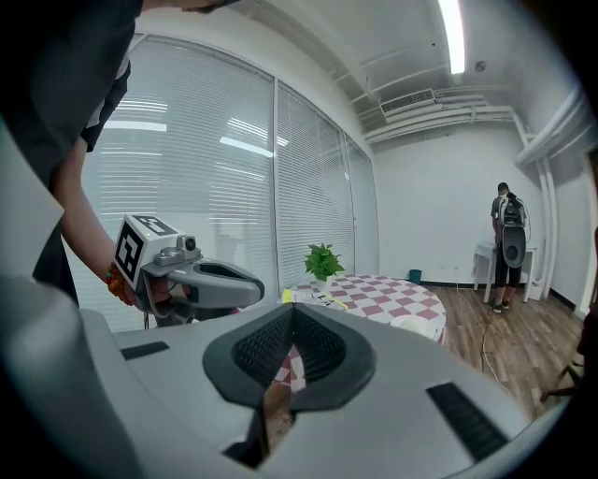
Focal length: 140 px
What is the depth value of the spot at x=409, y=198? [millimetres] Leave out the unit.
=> 2175
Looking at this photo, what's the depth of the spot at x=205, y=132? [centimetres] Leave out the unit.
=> 55.3
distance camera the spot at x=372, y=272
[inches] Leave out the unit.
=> 85.6
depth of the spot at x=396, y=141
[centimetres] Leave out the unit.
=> 224.9
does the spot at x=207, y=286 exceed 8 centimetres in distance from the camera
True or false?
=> true
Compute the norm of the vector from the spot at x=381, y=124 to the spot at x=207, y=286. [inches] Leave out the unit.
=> 142.3
